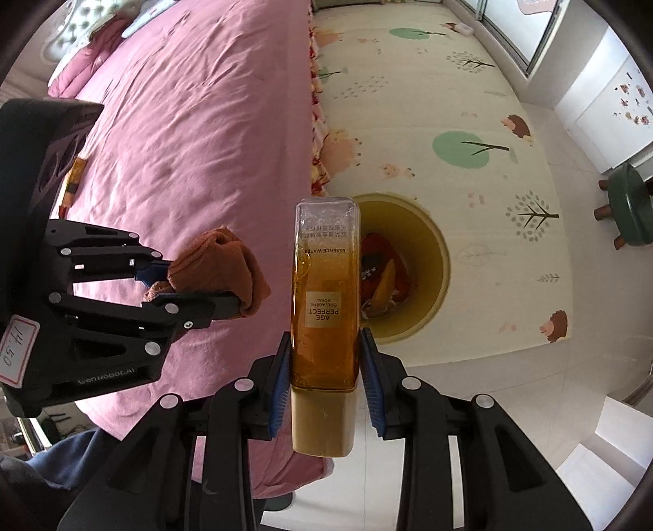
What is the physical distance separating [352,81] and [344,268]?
1011 millimetres

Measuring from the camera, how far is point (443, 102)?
27.46 inches

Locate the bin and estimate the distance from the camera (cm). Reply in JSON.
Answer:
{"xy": [441, 266], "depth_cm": 44.2}

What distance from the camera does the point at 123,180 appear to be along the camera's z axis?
289 mm

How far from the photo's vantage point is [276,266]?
0.975 ft

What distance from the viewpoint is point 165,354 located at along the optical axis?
8.7 cm

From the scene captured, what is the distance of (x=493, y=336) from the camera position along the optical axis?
24.77 inches

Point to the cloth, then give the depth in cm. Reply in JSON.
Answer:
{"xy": [225, 266], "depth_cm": 13.1}

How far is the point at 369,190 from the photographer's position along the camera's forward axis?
732 millimetres

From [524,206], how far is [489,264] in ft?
0.855

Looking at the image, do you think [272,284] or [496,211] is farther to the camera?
[496,211]

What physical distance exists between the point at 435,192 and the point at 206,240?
736 mm

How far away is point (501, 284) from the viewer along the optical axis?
2.078ft

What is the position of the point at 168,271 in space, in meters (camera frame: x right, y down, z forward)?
(-0.087, -0.001, 0.121)

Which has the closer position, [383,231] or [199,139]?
[199,139]

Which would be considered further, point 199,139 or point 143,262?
point 199,139

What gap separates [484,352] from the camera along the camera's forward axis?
0.632m

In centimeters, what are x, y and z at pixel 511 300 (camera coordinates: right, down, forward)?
(58.2, 8.1, 62.1)

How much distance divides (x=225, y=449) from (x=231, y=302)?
9.8 centimetres
